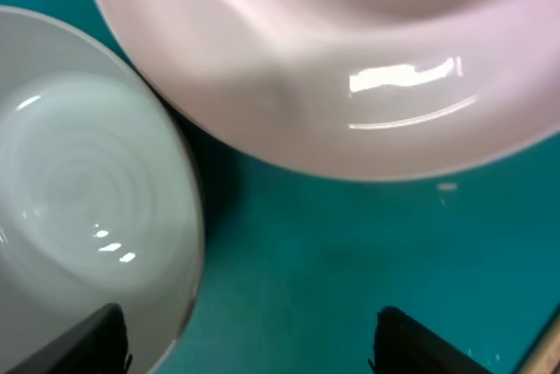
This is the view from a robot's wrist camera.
Distance of the plate at (374,75) from the gripper fingertips? Measure in cm.
Answer: 8.9 centimetres
Advance the TCP 9 centimetres along its approach direction: would it remain short of the teal tray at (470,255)? Return a boolean.
Answer: False
Is the gripper's aim off the teal tray by no more than 4 centimetres? Return a boolean.
Answer: False
